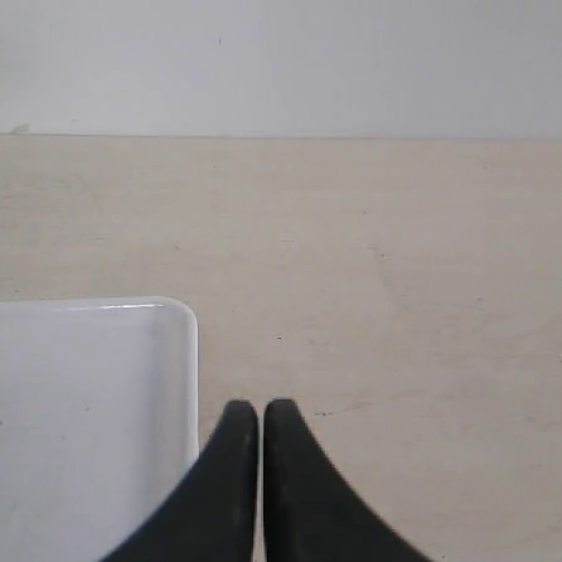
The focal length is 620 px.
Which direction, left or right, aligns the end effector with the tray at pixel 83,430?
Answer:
To bring the tool in line with the tray at pixel 83,430, nudge it left.
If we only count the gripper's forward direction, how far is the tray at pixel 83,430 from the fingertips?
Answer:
For the fingertips to be even with the tray at pixel 83,430, the arm must advance 18.4 cm.
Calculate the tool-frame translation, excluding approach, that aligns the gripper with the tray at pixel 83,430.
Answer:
The in-plane displacement from the gripper axis to the tray at pixel 83,430 amounts to 9.7 cm left and 12.1 cm down.
